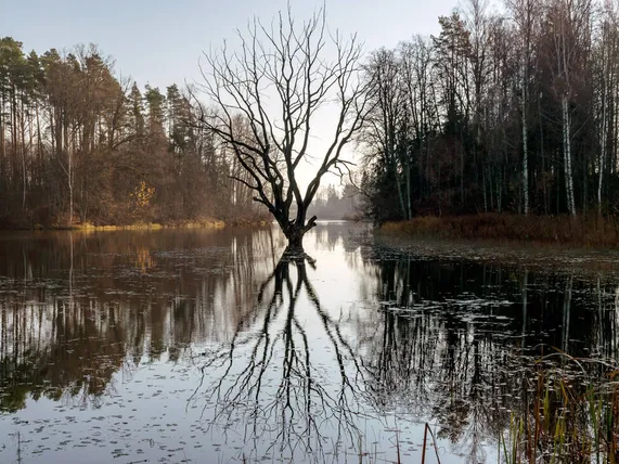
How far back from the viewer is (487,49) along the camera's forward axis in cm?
3366

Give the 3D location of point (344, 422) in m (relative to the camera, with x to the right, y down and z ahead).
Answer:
(0.29, 1.60, 4.56)

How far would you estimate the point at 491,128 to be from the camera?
31613mm

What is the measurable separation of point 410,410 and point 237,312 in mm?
5263

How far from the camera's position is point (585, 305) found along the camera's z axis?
9850mm

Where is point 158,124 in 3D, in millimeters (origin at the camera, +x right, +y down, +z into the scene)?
(-16530, -11830, 59384)

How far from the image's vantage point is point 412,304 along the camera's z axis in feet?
34.4

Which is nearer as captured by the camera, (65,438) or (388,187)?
(65,438)

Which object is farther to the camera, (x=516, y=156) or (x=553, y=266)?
(x=516, y=156)

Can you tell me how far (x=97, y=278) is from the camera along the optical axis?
47.2ft

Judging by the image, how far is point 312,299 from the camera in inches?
441

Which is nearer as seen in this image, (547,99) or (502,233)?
(502,233)

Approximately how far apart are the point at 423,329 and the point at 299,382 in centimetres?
313

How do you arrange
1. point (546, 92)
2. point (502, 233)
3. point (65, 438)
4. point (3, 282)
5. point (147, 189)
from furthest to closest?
point (147, 189) → point (546, 92) → point (502, 233) → point (3, 282) → point (65, 438)

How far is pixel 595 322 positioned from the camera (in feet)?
27.6

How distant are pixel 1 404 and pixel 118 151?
160 feet

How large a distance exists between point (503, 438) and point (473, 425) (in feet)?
2.00

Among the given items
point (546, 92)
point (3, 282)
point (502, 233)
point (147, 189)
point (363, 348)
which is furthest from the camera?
point (147, 189)

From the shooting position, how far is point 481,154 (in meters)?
34.3

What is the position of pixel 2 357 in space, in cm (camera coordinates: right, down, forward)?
(-382, 156, 673)

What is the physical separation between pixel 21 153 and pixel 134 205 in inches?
421

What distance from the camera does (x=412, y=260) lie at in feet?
62.4

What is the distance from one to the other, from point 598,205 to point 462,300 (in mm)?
14317
